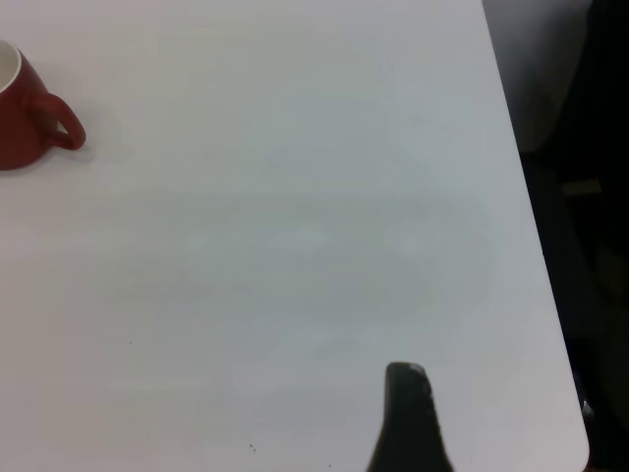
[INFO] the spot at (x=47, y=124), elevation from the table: 0.032 m.
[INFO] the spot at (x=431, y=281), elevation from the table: 0.000 m.
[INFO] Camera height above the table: 0.451 m.
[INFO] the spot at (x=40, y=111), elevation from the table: 0.051 m.
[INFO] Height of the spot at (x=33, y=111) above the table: 0.056 m.
